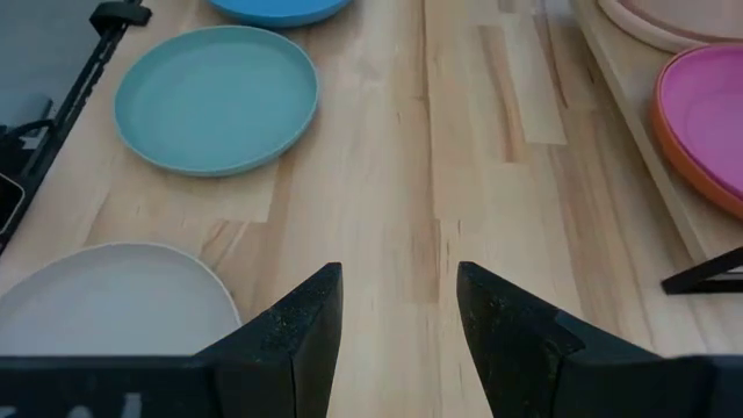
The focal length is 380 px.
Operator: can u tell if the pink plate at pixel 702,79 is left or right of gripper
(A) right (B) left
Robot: A
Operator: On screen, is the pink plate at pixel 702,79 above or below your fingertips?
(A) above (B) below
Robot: A
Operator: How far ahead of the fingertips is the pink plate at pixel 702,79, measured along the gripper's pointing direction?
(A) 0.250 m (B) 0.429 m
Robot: A
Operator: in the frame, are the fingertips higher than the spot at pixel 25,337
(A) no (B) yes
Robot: B
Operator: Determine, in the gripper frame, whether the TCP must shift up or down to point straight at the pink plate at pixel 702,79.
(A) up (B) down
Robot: A
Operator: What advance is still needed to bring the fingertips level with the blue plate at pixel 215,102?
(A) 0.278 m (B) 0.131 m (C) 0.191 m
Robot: A
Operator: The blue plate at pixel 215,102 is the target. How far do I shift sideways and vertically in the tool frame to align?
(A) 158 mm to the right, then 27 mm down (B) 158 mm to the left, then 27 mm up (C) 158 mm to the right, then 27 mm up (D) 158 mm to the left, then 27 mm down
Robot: B
